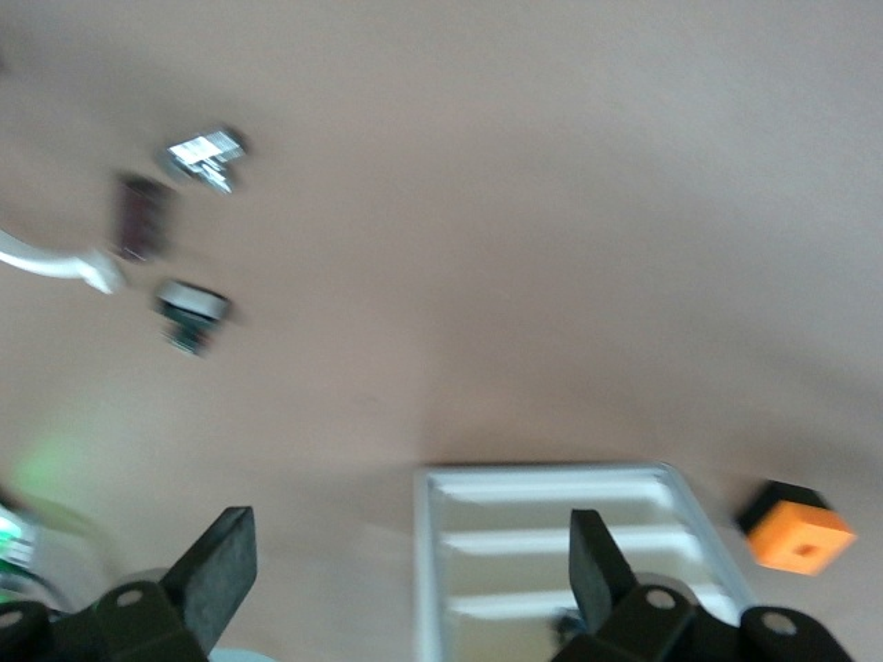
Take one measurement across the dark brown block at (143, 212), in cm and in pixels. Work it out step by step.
Real span ≈ 6.7 cm
Edge pixels: (141, 263), (146, 177)
Apparent span = √((146 − 141)² + (263 − 177)²) = 86 px
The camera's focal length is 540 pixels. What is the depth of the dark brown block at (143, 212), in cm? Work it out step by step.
Distance from the camera = focal length × real span ÷ apparent span = 540 × 6.7 ÷ 86 = 42.1 cm
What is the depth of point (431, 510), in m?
0.532
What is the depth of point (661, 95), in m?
0.399
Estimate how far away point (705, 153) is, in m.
0.423
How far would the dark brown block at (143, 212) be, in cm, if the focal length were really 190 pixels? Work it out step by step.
Distance from the camera = focal length × real span ÷ apparent span = 190 × 6.7 ÷ 86 = 14.8 cm
